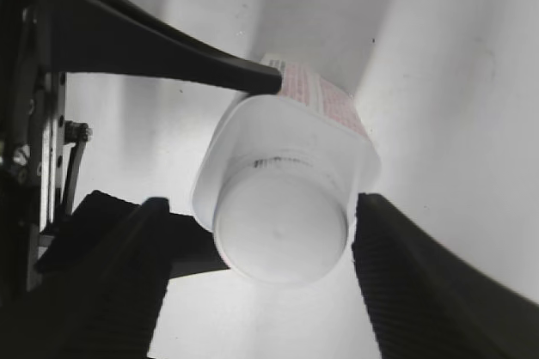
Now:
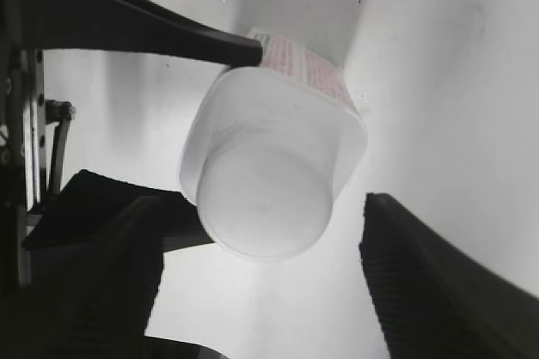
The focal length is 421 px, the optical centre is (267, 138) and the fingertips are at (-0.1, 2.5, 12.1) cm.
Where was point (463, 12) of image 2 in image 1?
[475, 55]
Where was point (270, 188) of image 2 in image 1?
[286, 216]
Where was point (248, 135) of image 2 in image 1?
[266, 162]
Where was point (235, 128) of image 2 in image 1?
[253, 155]
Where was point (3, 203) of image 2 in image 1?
[16, 223]
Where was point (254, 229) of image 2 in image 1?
[268, 255]
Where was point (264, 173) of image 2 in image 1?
[280, 201]
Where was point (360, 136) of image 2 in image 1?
[376, 166]
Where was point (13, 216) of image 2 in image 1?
[25, 236]
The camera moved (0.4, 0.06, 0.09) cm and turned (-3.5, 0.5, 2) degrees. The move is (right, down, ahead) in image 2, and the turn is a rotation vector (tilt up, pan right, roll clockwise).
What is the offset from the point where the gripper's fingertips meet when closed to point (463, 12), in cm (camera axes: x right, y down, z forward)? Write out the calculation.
Same point in image 1: (475, 55)
Lens distortion: small
Without the rotation = (475, 55) rotated by (3.5, -0.5, -2) degrees = (470, 21)
Parallax in y = 21 − 12 = 9 px, too small to triangulate
Estimated depth ≈ 20.6 cm
Right of the camera = (x − centre x) × depth ÷ focal length = (463 − 267) × 20.6 ÷ 421 = 9.6 cm
Down from the camera = (y − centre y) × depth ÷ focal length = (12 − 138) × 20.6 ÷ 421 = -6.2 cm
Offset = (right, down, depth) − fingertips = (9.6, -6.2, 20.6) − (-0.1, 2.5, 12.1) = (9.7, -8.7, 8.5) cm
Is that point where the fingertips would close? no
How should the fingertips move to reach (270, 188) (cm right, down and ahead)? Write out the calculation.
Same point in image 1: (286, 216)
Lens distortion: small
Without the rotation = (286, 216) rotated by (3.5, -0.5, -2) degrees = (284, 189)
Parallax in x = 284 − 270 = 14 px
Pixels from centre = 284 − 267 = 17 px
Depth = (focal length × move right − pixels from centre × move ahead) ÷ parallax = (421 × 0.4 − 17 × 0.09) ÷ 14 = (168.4 − 1.53) ÷ 14 = 166.87 ÷ 14 = 11.9 cm
Right of the camera = (x − centre x) × depth ÷ focal length = (270 − 267) × 11.9 ÷ 421 = 0.1 cm
Down from the camera = (y − centre y) × depth ÷ focal length = (188 − 138) × 11.9 ÷ 421 = 1.4 cm
Offset = (right, down, depth) − fingertips = (0.1, 1.4, 11.9) − (-0.1, 2.5, 12.1) = (0.2, -1.1, -0.2) cm
Is that point where the fingertips would close? maybe
